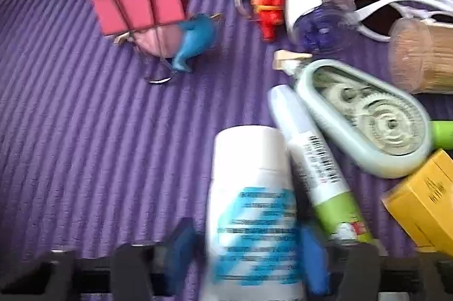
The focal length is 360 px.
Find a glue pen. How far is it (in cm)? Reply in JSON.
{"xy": [333, 202], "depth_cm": 15.6}
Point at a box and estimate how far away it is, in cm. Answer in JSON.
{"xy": [437, 205], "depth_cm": 14.1}
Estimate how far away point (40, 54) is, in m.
0.216
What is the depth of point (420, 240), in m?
0.151
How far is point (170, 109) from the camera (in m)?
0.196
